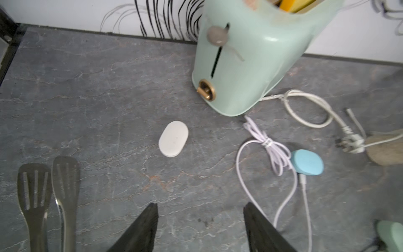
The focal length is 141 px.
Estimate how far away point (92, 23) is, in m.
0.326
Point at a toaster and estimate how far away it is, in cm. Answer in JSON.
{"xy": [250, 65], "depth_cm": 17.1}
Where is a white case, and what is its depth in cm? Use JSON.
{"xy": [173, 139], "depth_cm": 23.6}
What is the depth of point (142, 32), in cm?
35.3
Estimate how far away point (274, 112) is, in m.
0.317
